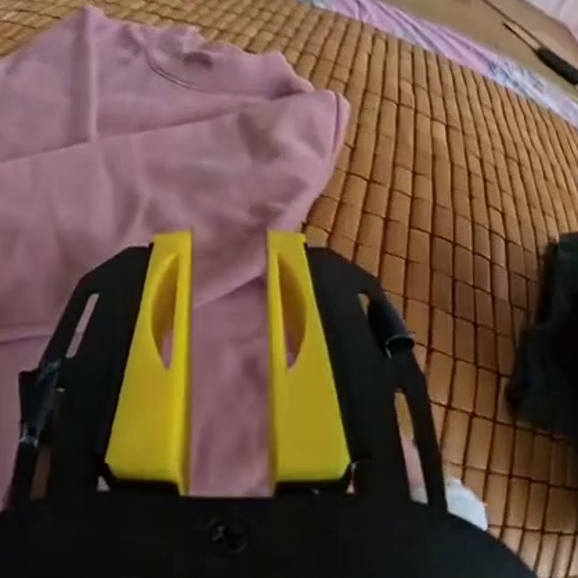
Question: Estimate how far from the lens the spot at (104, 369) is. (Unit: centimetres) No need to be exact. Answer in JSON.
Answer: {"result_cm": 7}

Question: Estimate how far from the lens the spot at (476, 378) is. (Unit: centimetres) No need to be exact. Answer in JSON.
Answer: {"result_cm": 31}

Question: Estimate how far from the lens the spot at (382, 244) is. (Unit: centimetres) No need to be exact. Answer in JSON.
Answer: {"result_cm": 36}

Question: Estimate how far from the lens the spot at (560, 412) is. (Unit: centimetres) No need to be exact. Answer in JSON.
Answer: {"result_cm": 29}

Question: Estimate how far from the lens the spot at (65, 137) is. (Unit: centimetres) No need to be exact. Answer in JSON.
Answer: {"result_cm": 30}

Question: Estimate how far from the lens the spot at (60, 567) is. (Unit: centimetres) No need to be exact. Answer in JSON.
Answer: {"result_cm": 4}

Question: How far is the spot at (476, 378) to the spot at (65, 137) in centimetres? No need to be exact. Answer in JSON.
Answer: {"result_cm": 43}

